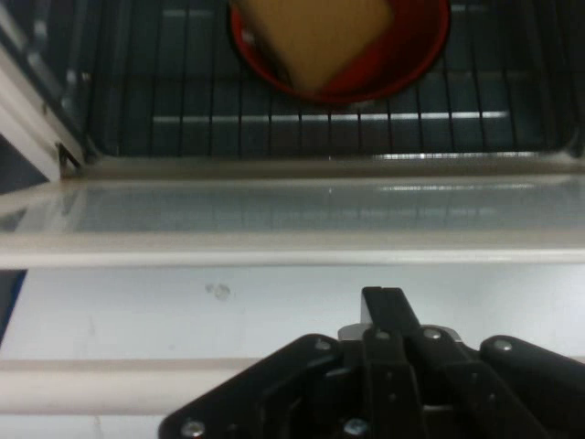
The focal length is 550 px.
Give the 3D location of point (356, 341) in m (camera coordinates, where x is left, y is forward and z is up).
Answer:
(-0.015, 0.136, -0.030)

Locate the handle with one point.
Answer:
[92, 385]

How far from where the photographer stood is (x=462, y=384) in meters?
0.109

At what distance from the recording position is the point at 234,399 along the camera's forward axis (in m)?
0.110

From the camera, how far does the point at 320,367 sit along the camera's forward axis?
0.124 meters

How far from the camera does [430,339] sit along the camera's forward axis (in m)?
0.134

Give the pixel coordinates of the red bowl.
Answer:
(411, 55)

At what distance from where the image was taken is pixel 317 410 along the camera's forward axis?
0.128 metres

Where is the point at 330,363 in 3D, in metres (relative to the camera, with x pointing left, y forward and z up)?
(-0.008, 0.125, -0.033)

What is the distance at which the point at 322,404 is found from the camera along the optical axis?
128 mm

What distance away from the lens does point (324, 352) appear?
126mm

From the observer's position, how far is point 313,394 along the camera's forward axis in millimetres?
127
